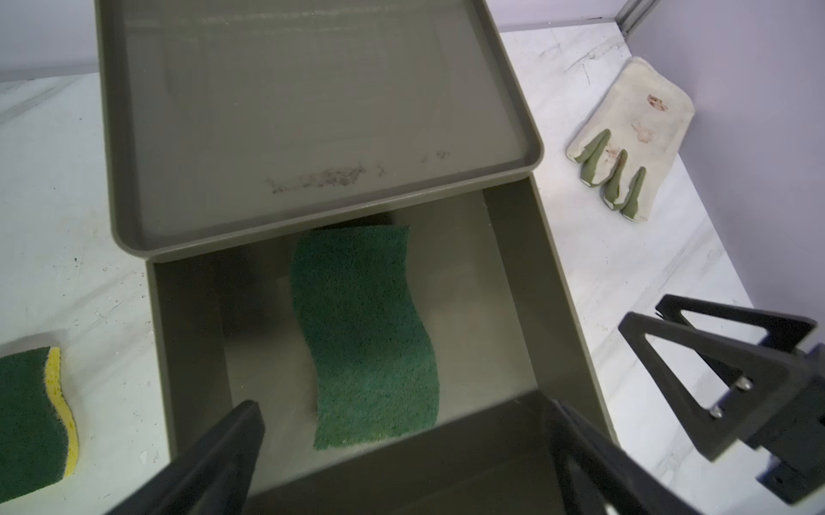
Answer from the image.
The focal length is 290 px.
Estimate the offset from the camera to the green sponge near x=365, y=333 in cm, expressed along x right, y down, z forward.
(-2.2, 4.2, 16.2)
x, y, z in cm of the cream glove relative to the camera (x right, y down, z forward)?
(33.3, -15.2, 43.6)
